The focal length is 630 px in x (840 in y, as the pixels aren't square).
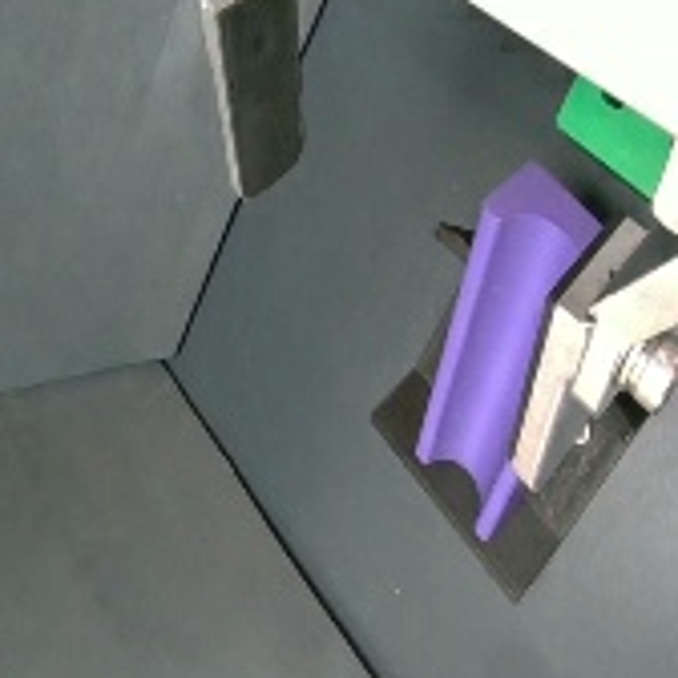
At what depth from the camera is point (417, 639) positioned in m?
0.413

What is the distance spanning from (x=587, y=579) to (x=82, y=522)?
361mm

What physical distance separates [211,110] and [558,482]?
29.8 centimetres

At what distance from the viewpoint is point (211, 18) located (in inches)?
5.61

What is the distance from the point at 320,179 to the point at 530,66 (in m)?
0.150

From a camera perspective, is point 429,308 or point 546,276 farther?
point 429,308

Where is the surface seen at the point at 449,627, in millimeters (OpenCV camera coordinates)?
(73, 142, 400)

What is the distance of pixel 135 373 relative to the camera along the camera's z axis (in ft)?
1.731

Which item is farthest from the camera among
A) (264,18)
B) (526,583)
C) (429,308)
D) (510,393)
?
(429,308)

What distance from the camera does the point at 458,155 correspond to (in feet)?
1.279

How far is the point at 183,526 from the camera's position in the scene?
47.3 cm

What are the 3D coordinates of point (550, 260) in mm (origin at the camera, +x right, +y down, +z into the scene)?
(88, -24, 262)

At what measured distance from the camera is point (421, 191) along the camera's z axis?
0.404m

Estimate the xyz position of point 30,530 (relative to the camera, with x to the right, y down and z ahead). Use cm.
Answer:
(-23.4, 10.9, 47.5)

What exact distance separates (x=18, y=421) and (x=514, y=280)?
0.417 meters

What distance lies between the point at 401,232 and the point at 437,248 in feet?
0.088

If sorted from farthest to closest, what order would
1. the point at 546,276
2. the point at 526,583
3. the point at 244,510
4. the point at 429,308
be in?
the point at 244,510 → the point at 429,308 → the point at 526,583 → the point at 546,276

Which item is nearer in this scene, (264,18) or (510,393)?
(264,18)

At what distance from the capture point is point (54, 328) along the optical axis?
0.507 m

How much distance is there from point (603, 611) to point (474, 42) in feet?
0.859

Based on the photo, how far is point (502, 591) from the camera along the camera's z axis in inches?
13.54

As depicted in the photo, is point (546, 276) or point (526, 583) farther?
point (526, 583)

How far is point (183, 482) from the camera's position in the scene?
48.8cm
